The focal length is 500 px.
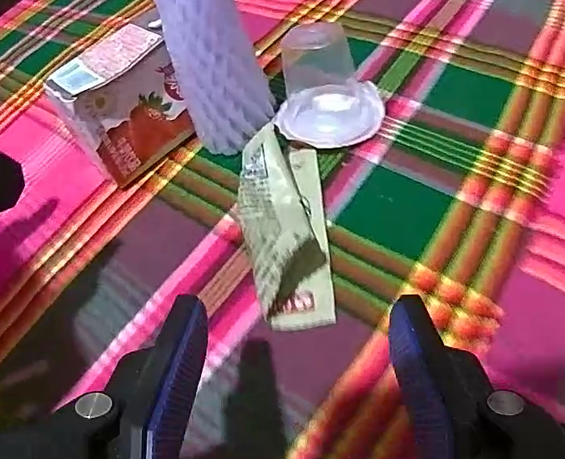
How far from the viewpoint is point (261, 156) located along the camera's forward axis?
189 mm

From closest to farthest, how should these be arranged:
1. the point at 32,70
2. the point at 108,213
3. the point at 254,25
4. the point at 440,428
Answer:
the point at 440,428
the point at 108,213
the point at 254,25
the point at 32,70

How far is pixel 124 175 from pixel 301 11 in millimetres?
151

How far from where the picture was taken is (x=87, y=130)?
0.627 feet

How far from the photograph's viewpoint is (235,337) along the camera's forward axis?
16.4 centimetres

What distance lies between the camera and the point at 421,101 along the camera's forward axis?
214 mm

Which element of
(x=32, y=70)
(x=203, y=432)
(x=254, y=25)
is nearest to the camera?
(x=203, y=432)

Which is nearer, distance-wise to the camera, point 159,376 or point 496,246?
point 159,376

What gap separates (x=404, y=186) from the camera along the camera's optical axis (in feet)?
0.62

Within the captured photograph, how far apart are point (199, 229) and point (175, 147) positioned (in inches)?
2.07

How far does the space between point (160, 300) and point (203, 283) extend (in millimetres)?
17

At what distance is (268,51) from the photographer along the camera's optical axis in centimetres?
26.1

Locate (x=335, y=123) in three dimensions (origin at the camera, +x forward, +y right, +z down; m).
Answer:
(0.209, 0.022, -0.045)

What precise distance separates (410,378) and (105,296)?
12.7cm

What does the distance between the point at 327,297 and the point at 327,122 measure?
3.19 inches

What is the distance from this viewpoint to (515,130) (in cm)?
19.2

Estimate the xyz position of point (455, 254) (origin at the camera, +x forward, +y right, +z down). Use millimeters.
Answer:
(166, 60, 9)

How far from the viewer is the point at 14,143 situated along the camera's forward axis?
26.3 centimetres

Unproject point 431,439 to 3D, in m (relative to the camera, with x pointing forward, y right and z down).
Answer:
(0.082, 0.027, 0.038)

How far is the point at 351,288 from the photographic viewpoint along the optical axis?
16.7 cm

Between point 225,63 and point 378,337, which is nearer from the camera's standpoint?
point 378,337

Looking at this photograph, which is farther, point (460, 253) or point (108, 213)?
point (108, 213)

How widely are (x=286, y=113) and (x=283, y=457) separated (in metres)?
0.14
